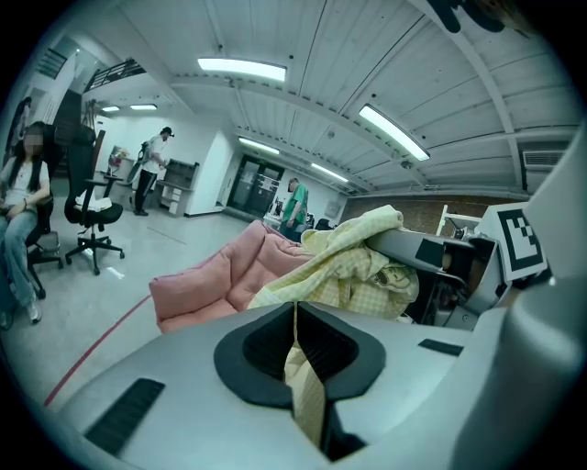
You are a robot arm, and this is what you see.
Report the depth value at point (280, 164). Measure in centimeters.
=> Around 440.9cm.
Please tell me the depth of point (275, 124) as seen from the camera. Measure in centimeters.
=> Depth: 284.9cm.
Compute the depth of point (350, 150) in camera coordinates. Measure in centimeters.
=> Looks like 286.6cm.
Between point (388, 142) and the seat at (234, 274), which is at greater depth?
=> point (388, 142)
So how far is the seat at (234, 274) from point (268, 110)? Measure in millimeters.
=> I get 3330mm.
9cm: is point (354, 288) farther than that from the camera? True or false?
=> true
